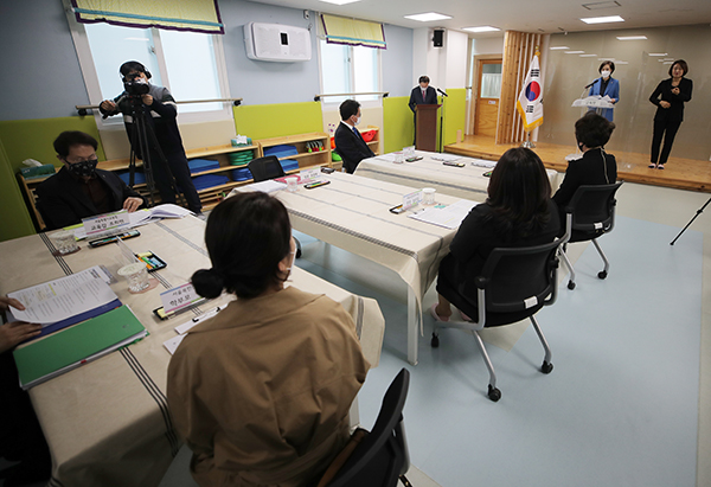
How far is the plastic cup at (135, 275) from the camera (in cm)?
132.1
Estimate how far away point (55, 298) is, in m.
1.263
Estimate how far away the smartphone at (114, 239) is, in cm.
180.4
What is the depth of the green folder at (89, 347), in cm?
102.6
